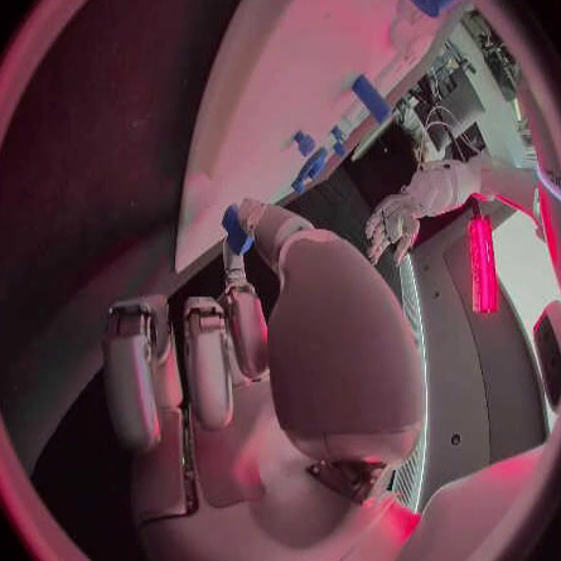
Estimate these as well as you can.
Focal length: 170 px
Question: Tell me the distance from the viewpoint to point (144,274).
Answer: 4.6 inches

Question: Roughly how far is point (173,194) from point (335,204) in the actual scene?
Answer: 68.0 inches

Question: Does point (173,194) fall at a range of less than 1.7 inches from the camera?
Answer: no

